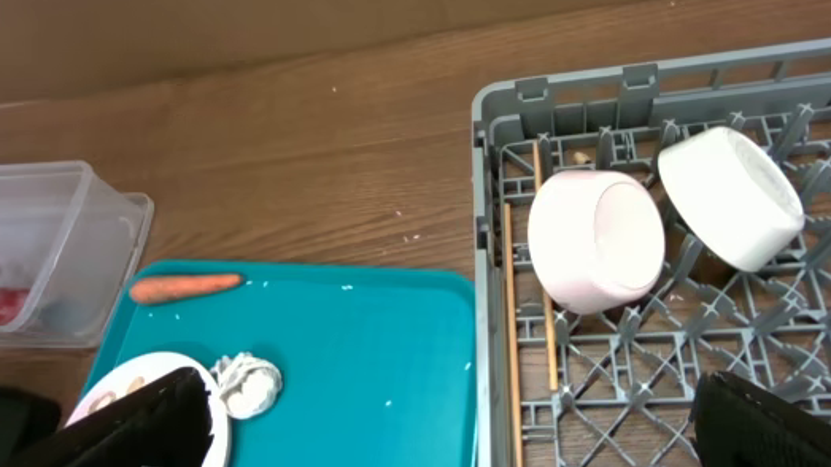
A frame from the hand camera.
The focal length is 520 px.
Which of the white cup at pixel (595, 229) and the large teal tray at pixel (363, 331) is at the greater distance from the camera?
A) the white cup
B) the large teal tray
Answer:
B
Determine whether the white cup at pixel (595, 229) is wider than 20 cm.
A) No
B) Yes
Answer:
A
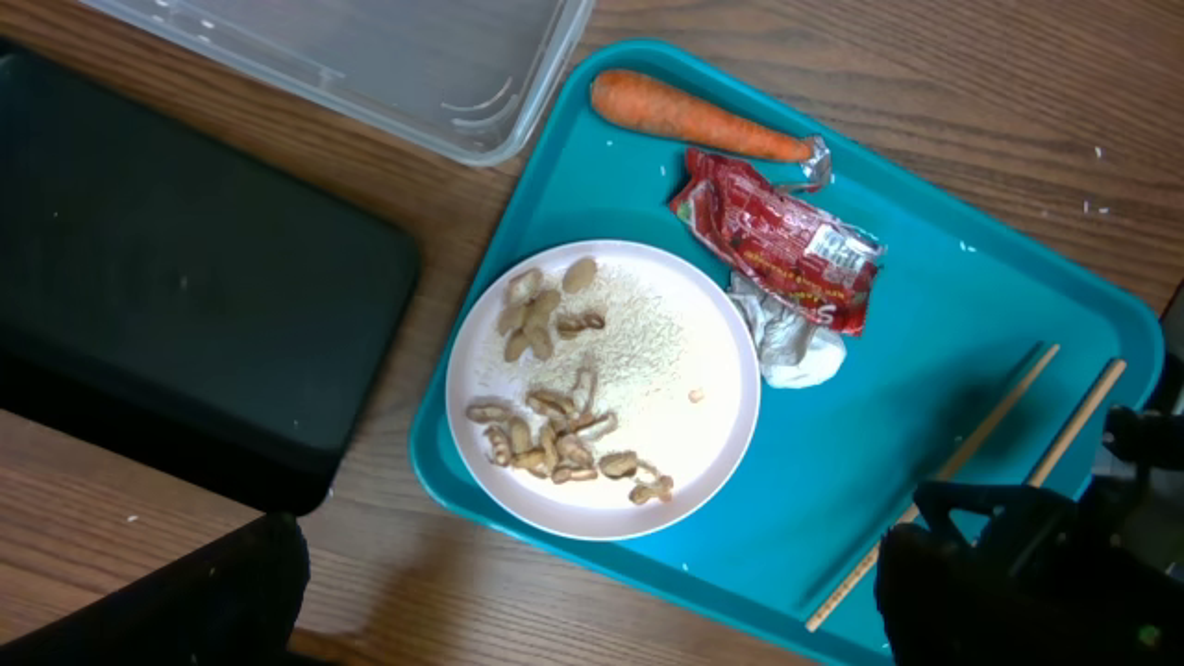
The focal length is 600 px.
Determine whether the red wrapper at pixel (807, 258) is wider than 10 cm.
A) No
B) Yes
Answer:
A
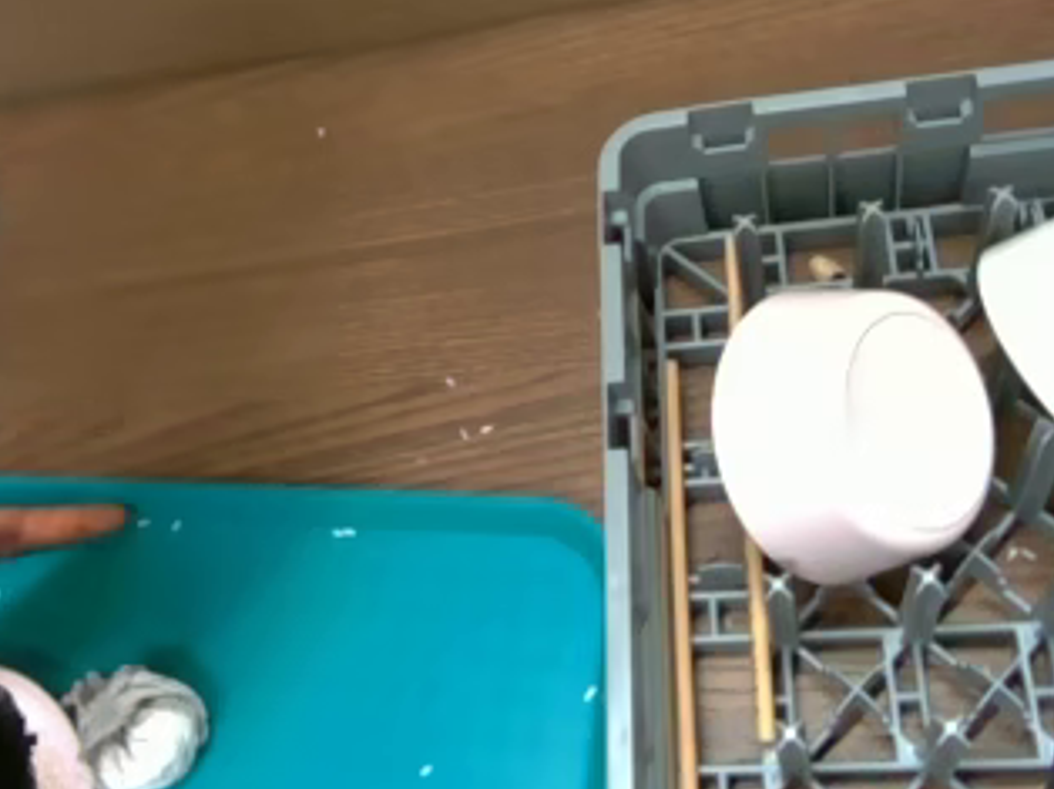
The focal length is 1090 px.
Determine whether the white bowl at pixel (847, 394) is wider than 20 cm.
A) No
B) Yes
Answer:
A
